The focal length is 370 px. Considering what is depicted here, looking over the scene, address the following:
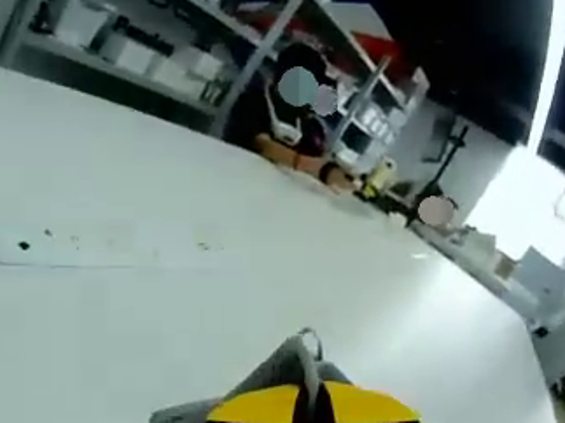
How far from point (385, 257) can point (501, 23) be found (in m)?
3.106

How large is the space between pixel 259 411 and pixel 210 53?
3105 millimetres

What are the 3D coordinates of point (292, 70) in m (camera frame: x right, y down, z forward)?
(0.039, -0.614, 1.542)

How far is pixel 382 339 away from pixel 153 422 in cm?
36.4

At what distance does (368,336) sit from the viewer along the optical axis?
18.09 inches

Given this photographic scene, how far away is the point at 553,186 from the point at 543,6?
11.826ft

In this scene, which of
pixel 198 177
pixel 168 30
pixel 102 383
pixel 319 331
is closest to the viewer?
pixel 102 383

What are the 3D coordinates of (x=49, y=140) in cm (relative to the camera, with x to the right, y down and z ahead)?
(-32.5, -9.9, 43.7)

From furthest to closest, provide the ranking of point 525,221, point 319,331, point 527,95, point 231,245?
point 525,221
point 527,95
point 231,245
point 319,331

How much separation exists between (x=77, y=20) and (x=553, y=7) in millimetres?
2864

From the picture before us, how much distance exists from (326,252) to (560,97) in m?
4.283

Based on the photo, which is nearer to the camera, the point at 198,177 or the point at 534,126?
the point at 198,177

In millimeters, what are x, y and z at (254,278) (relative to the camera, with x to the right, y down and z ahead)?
(-34, 80, 439)

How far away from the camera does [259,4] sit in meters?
2.799

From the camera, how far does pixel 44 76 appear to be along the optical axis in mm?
1892

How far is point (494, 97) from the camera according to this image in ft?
14.000

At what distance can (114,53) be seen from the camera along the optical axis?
1866 millimetres

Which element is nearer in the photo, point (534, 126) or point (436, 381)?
point (436, 381)

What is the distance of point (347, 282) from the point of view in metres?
0.611

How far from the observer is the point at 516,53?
119.02 inches

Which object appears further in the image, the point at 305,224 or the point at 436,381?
the point at 305,224

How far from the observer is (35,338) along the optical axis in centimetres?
18.4

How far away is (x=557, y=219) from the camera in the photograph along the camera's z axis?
15.065 ft
